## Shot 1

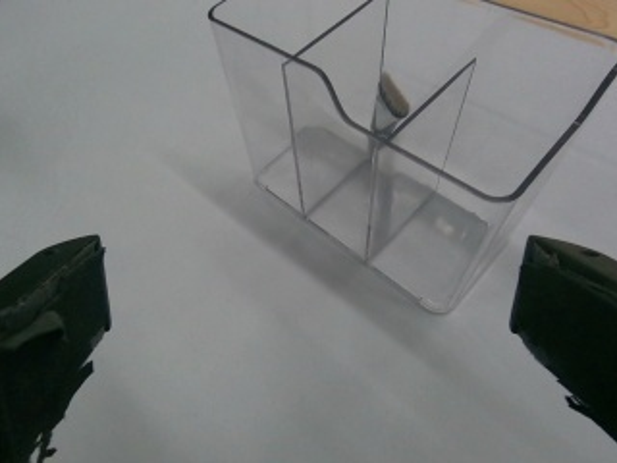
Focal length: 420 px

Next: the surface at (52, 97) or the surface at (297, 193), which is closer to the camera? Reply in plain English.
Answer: The surface at (297, 193) is closest.
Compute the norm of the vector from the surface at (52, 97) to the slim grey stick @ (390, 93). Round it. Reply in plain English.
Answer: Looks like 25cm.
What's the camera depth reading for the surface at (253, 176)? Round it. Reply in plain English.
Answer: 24cm, roughly.
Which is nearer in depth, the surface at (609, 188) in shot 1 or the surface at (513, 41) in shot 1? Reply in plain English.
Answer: I'd say the surface at (513, 41) in shot 1.
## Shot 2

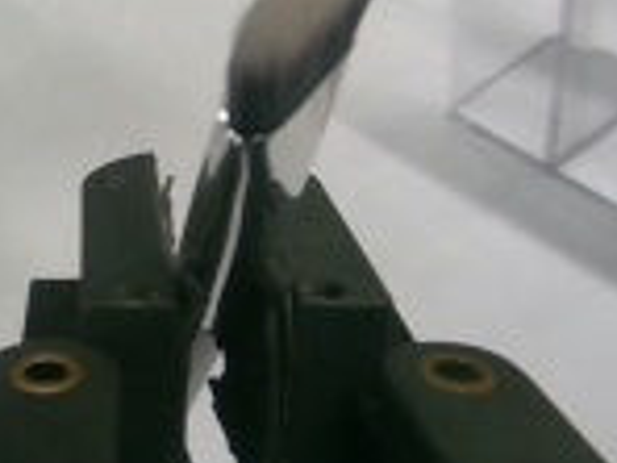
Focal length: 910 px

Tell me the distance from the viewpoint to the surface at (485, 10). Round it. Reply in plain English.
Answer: It's roughly 28cm from the lens.
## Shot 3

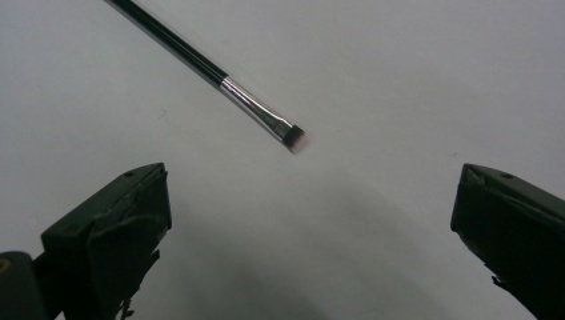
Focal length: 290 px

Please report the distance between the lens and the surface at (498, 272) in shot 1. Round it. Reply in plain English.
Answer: 20cm from the camera.
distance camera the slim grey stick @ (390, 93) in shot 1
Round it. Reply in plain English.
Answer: Close to 20cm.
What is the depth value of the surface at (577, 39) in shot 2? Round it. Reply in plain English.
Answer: I'd estimate 26cm.
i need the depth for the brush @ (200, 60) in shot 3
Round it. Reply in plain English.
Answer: I'd say 14cm.
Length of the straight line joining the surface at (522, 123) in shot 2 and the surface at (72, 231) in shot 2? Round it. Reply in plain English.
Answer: Roughly 15cm in a straight line.
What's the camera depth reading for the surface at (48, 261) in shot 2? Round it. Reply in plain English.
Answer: About 30cm from the camera.
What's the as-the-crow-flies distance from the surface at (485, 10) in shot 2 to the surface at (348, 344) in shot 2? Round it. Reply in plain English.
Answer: That's roughly 22cm.
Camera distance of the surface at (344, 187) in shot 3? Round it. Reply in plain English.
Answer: 14cm from the camera.
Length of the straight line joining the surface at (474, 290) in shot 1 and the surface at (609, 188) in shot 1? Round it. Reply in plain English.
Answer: My estimate is 9cm.
